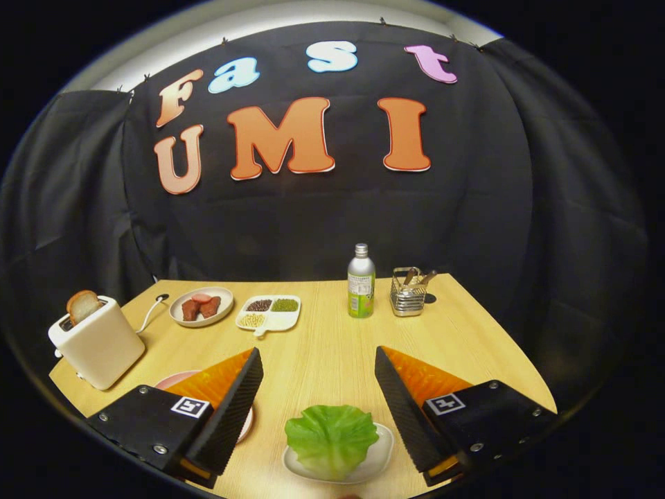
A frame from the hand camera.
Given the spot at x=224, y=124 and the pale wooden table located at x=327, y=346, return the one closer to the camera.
Between the spot at x=224, y=124 and the pale wooden table located at x=327, y=346, the one that comes first in depth is the pale wooden table located at x=327, y=346.
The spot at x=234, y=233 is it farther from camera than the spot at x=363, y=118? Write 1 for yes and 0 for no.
1
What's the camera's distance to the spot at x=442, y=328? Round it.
The distance from the camera to the spot at x=442, y=328 is 44 cm.
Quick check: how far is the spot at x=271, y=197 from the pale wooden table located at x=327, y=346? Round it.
The spot at x=271, y=197 and the pale wooden table located at x=327, y=346 sit about 58 cm from each other.
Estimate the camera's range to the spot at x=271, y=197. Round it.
The spot at x=271, y=197 is at a depth of 74 cm.
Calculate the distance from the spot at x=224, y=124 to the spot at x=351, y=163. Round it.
distance from the spot at x=224, y=124 to the spot at x=351, y=163 is roughly 51 cm
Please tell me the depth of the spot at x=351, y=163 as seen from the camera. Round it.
From the lens, the spot at x=351, y=163 is about 67 cm away.
